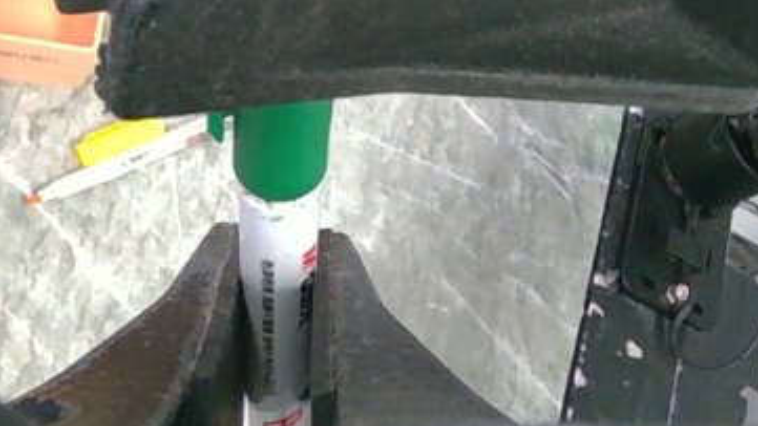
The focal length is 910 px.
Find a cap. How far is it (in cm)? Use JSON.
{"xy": [280, 147], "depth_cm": 9.9}
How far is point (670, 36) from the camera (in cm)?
10.6
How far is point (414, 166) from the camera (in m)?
0.494
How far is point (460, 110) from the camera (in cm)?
51.9
